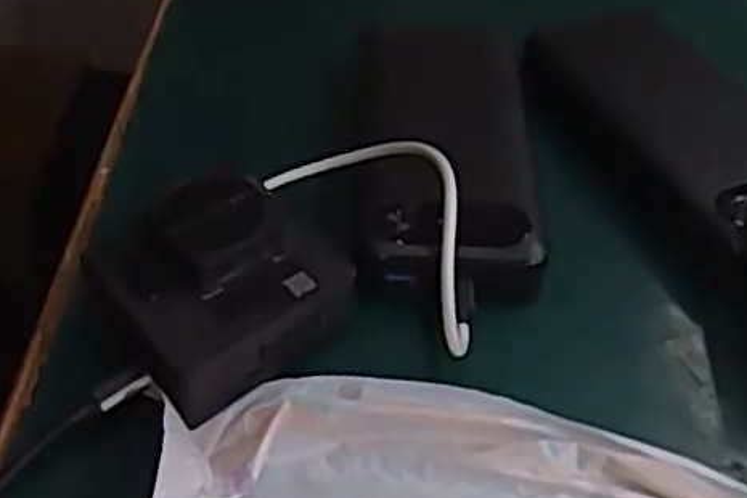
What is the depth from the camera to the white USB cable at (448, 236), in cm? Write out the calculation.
Opposite edges: (265, 178), (465, 356)
Actual size parallel to the image plane ≈ 9.8 cm
Size in pixels = √((465 - 265)² + (356 - 178)²) = 268 px
Focal length ≈ 1000 px
Distance from the camera = focal length · actual size / size in pixels = 1000 · 9.8 / 268 = 36.6 cm
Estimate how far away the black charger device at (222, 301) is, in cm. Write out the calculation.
Opposite edges: (154, 383), (336, 247)
Actual size parallel to the image plane ≈ 8.2 cm
Size in pixels = √((336 - 154)² + (383 - 247)²) = 227 px
Distance from the camera = focal length · actual size / size in pixels = 1000 · 8.2 / 227 = 36.1 cm
